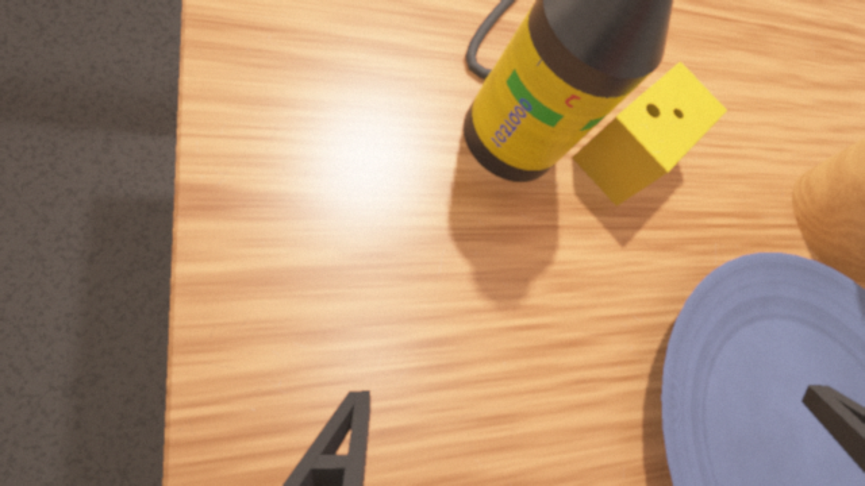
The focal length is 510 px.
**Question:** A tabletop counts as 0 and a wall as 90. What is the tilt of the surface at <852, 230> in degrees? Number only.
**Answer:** 87

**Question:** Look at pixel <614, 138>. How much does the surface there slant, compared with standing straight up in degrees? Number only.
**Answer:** 0

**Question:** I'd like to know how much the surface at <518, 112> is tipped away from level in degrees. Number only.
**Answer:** 90

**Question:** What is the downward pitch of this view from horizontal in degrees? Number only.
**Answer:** 63

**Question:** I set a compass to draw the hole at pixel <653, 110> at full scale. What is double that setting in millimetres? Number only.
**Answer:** 10

